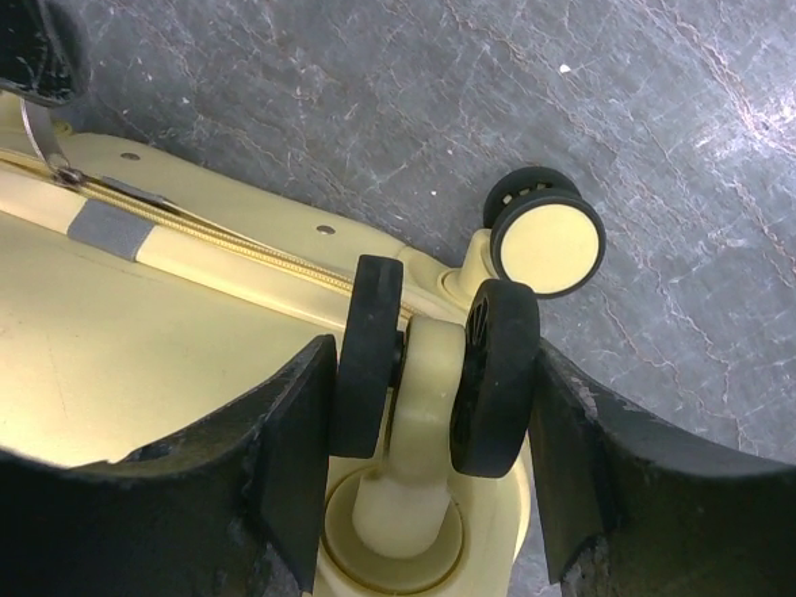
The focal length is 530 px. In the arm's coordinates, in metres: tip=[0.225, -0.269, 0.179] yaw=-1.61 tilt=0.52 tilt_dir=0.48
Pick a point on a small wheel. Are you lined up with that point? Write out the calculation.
Small wheel: at (492, 409)
Where the gripper would land: (433, 344)
Error right in the picture ≈ 0.021 m
Error up in the picture ≈ -0.001 m
Picture right, in the arm's axes = (cos(yaw), sin(yaw)) = (cos(-1.61), sin(-1.61)) = (-0.039, -0.999)
Picture up, in the arm's axes = (-sin(yaw), cos(yaw)) = (0.999, -0.039)
Move = error right × picture right + error up × picture up = 0.021 × (-0.039, -0.999) + (-0.001) × (0.999, -0.039) = (-0.002, -0.021) m
New position = tip + move = (0.225, -0.269) + (-0.002, -0.021) = (0.223, -0.290) m
Distance to move = √((-0.002)² + (-0.021)²) = 0.021 m
Lined up (within 0.02 m)? 0.021 ≥ 0.02, so no
